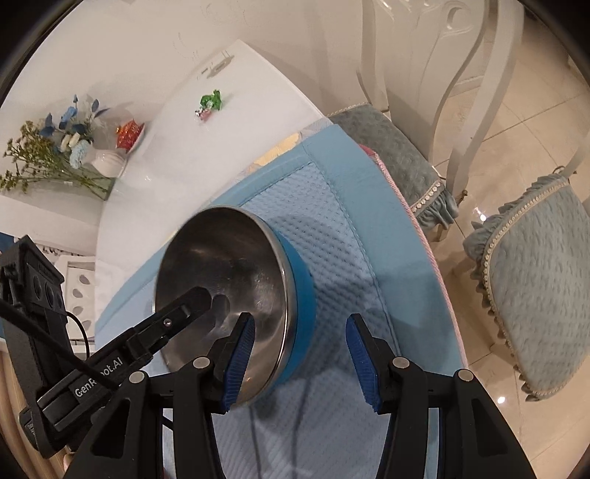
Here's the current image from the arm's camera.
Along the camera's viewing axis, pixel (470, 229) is 653 millimetres out.
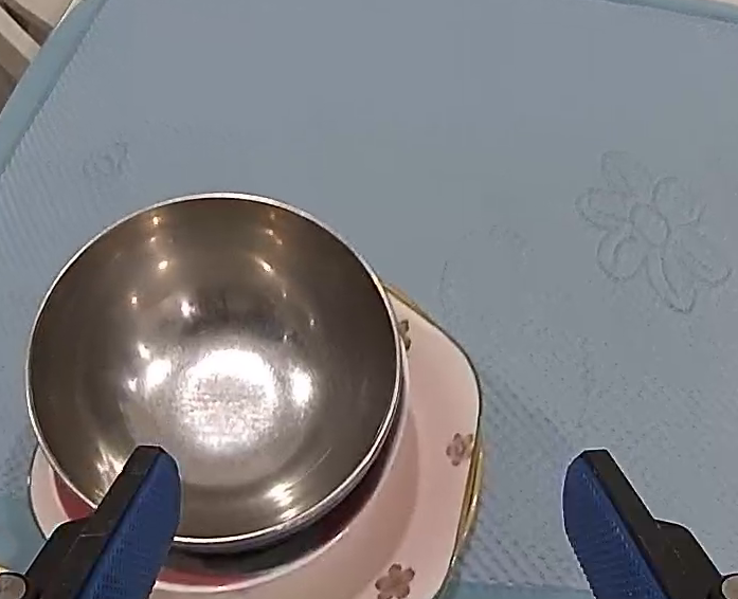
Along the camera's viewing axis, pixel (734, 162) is 357 millimetres out.
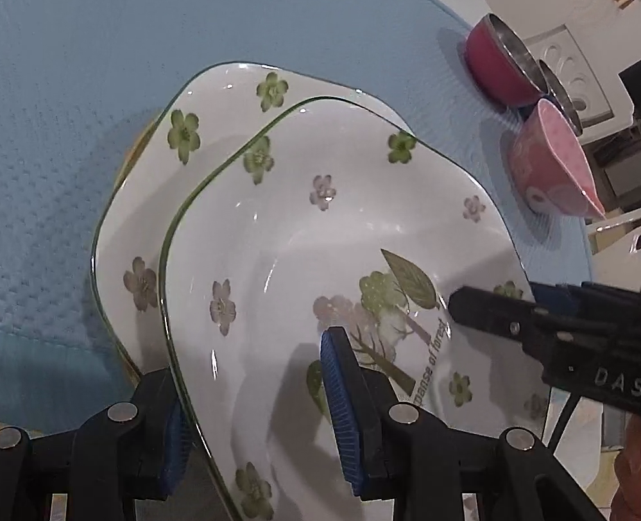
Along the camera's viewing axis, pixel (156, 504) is 119 millimetres out.
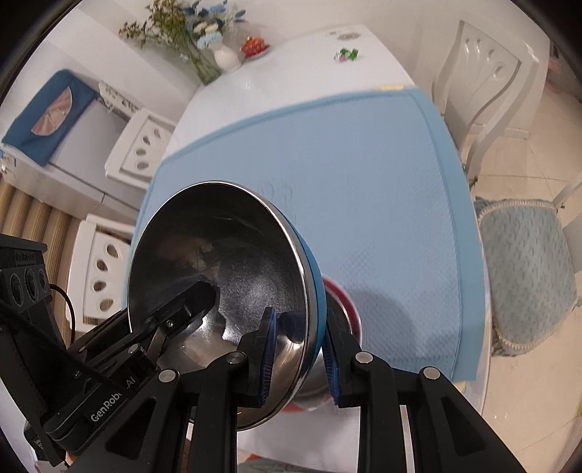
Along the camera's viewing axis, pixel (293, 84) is 427 millimetres out.
